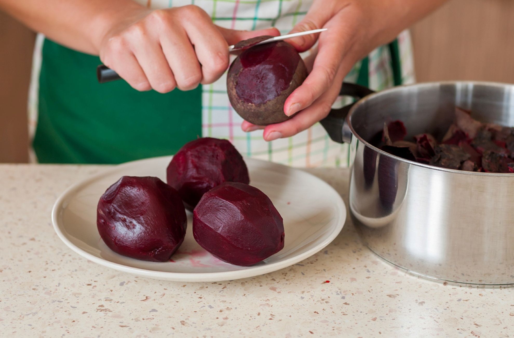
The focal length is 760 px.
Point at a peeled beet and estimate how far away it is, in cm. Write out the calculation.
Location: (238, 224)
Edges: (197, 207), (283, 243)
Apparent span = √((283 − 197)² + (243 − 207)²) = 93 px
Actual span ≈ 7.3 cm
Distance from the camera = focal length × actual span / apparent span = 760 × 7.3 / 93 = 59.7 cm
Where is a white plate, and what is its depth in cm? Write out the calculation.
Location: (194, 261)
Edges: (54, 228), (346, 216)
Apparent span = √((346 − 54)² + (228 − 216)²) = 292 px
Actual span ≈ 25.5 cm
Distance from the camera = focal length × actual span / apparent span = 760 × 25.5 / 292 = 66.4 cm
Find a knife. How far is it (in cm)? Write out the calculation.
Location: (113, 76)
Edges: (96, 76), (326, 28)
Apparent span = √((326 − 96)² + (76 − 28)²) = 235 px
Actual span ≈ 22.0 cm
Distance from the camera = focal length × actual span / apparent span = 760 × 22.0 / 235 = 71.1 cm
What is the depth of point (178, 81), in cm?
68.7
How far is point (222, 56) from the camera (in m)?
0.67
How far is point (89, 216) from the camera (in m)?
0.68
